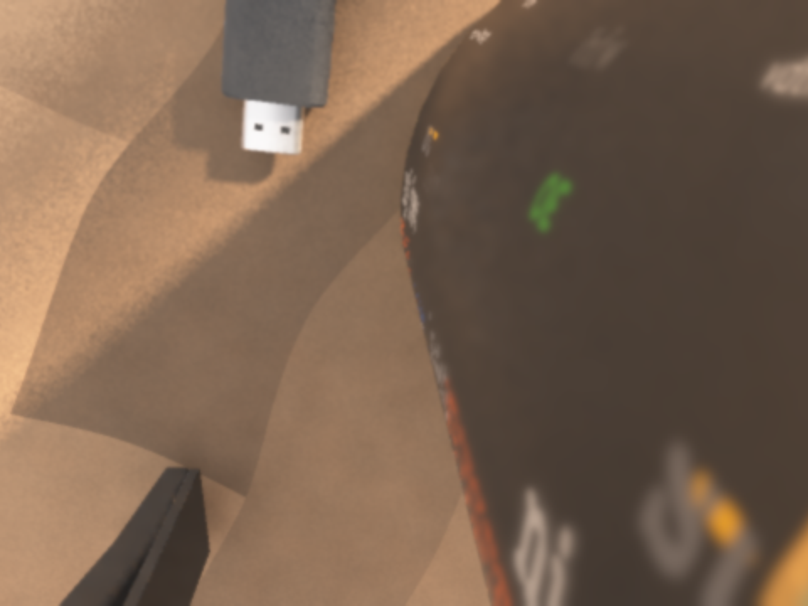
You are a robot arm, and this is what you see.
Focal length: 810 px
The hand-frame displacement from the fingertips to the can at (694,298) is 0.9 centimetres to the right, 7.2 centimetres up and 8.5 centimetres back.
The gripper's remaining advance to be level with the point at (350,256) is 0.7 centimetres.
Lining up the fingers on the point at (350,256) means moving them 1.2 centimetres to the left and 4.2 centimetres up.
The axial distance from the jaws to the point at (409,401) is 0.7 centimetres.
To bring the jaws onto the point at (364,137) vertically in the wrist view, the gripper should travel 6.0 centimetres up.
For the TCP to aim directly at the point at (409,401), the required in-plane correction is 0.3 centimetres to the left and 1.7 centimetres up.
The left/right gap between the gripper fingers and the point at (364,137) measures 0.9 centimetres to the left.
